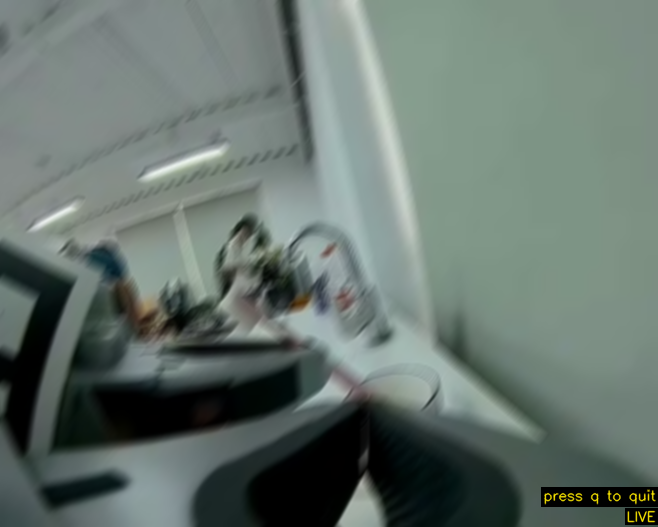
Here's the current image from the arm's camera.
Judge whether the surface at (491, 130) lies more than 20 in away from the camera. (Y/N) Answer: N
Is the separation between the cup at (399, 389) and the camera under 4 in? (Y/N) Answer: N
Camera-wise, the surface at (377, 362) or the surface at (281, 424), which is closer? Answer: The surface at (281, 424), it seems.
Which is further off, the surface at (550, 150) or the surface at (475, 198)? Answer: The surface at (475, 198) sits farther back.
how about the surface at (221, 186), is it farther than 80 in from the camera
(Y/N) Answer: Y
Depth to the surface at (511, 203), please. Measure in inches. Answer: Roughly 13.9 in.
